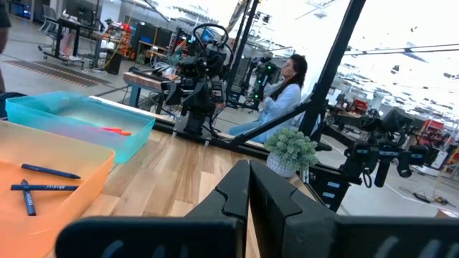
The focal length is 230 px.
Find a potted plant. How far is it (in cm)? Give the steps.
Location: (290, 146)
Opposite edges: (270, 138), (308, 166)
Apparent size = sqrt((308 - 270)**2 + (166 - 138)**2) = 47 px
True size ~ 13.6 cm
Distance = focal length * true size / apparent size = 230 * 13.6 / 47 = 66.6 cm
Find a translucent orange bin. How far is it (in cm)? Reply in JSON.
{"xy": [31, 146], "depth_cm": 38.4}
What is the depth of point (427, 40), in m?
4.015
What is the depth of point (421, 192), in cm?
437.3
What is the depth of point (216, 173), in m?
0.593
